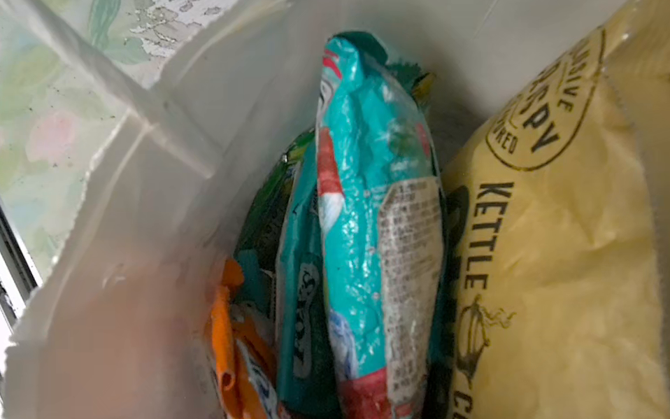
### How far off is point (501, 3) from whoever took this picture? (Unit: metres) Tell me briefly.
Roughly 0.163 m from the viewpoint.

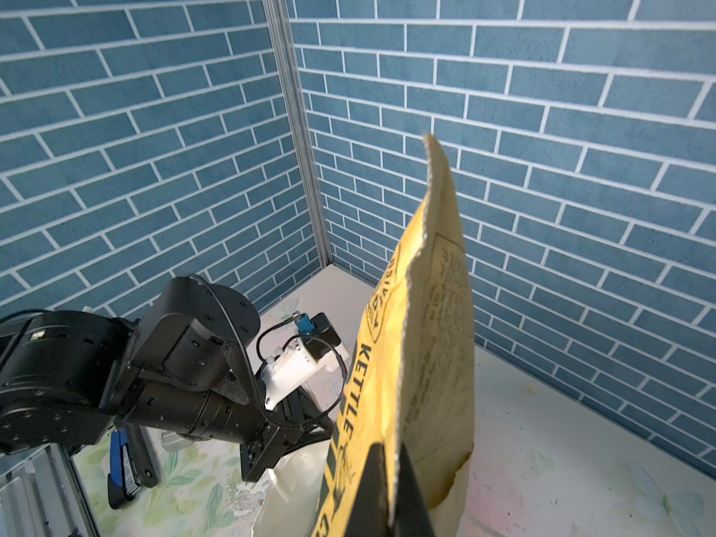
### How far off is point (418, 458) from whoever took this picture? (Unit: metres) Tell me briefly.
Roughly 0.092 m from the viewpoint.

